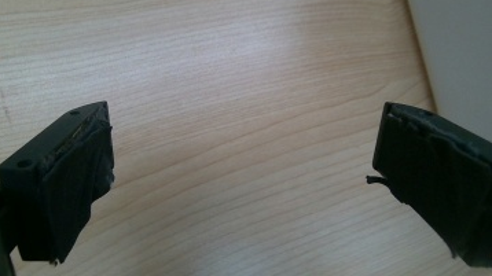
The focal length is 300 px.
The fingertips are 49 mm off the tabletop.
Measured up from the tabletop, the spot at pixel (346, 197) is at 0 mm.
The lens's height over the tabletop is 158 mm.
